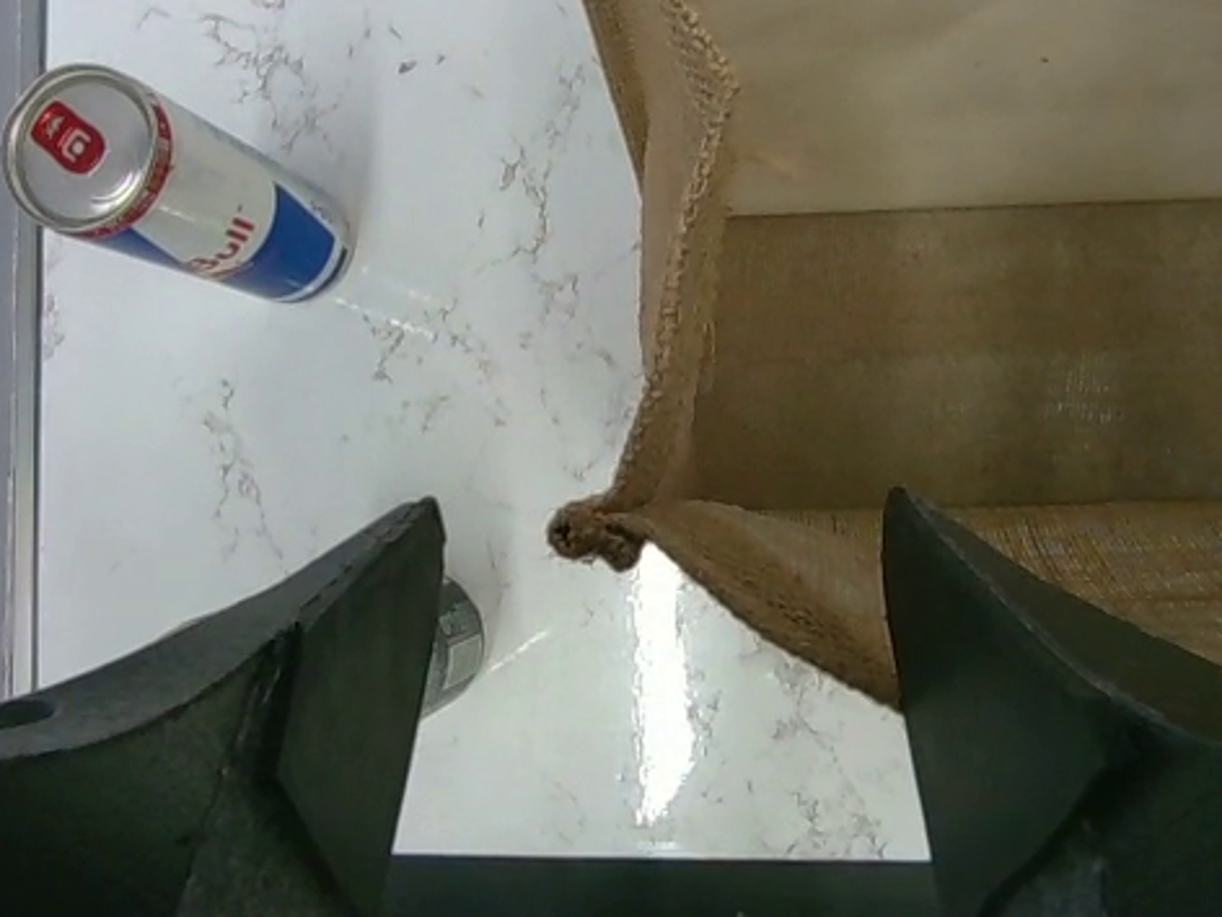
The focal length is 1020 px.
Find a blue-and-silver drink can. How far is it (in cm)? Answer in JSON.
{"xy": [177, 187], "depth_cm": 31.0}
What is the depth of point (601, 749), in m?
0.401
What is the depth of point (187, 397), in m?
0.434
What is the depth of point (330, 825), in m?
0.100
